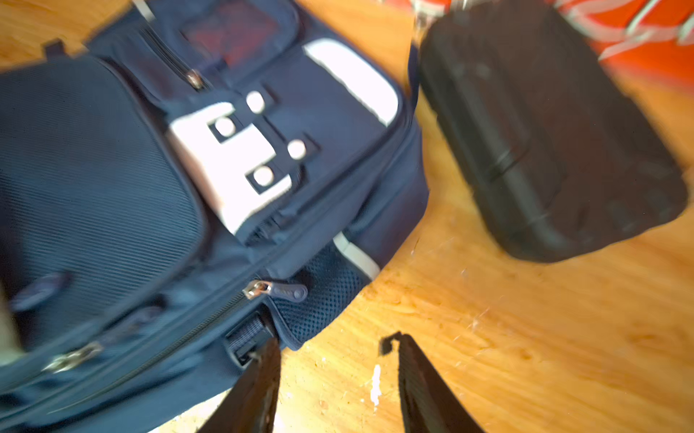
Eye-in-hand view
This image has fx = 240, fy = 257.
Point (580, 167) closer than point (291, 62)?
Answer:
yes
Give an estimate of the distance between point (580, 167) and point (138, 57). I need it in cm. Round it.
Answer:
41 cm
Let me know the depth of point (407, 130). I need it in cm. Round it.
Answer:
22 cm
